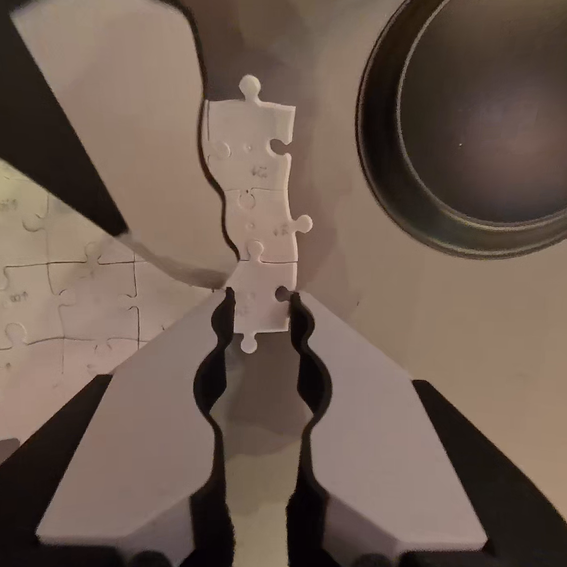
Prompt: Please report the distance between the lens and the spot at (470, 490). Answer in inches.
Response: 2.7 inches, roughly.

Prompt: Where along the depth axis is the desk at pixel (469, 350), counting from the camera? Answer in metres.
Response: 0.157 metres from the camera.

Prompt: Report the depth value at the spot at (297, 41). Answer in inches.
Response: 5.9 inches.

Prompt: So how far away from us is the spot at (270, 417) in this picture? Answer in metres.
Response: The depth is 0.161 metres.

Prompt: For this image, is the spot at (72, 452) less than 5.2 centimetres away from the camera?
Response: No.

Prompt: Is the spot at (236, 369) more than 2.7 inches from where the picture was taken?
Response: Yes.

